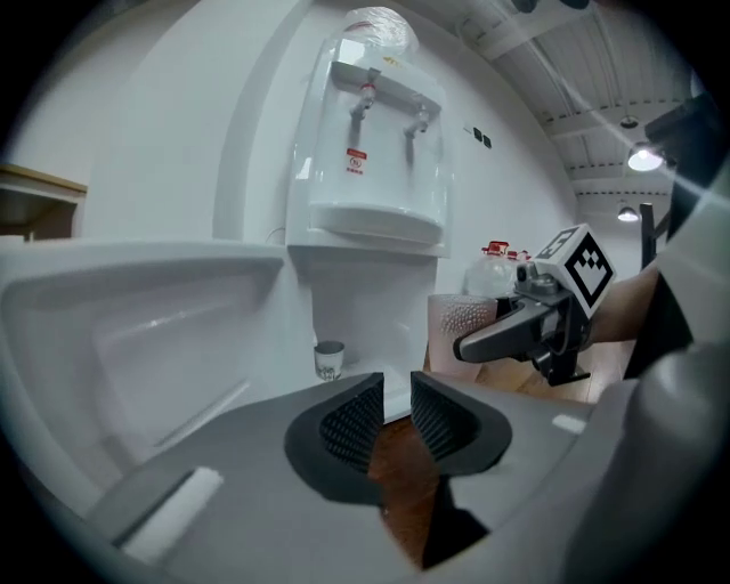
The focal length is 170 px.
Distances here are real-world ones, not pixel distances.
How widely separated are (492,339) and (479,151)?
58.77 inches

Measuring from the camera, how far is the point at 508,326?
11.9 centimetres

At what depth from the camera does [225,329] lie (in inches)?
6.23

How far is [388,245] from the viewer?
26.2 cm

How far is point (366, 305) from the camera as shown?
502mm

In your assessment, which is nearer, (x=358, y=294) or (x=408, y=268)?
(x=408, y=268)

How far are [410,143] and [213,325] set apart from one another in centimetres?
43.8

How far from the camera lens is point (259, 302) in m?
0.205

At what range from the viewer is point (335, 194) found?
0.247 m

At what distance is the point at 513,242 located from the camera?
3.829ft

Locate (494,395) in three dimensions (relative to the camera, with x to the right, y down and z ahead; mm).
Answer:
(61, 50, 63)

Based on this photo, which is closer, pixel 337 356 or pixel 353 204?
pixel 353 204

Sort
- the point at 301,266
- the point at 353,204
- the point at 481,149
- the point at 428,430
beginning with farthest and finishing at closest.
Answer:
the point at 481,149 > the point at 301,266 > the point at 353,204 > the point at 428,430

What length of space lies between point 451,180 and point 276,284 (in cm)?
38.3

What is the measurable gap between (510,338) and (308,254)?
0.871ft

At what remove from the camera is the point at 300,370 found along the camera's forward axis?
265mm

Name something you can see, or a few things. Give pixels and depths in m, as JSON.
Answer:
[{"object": "small cup", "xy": [327, 362], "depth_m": 0.375}]

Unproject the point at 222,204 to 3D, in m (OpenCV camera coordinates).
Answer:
(-0.377, -0.225, 0.348)
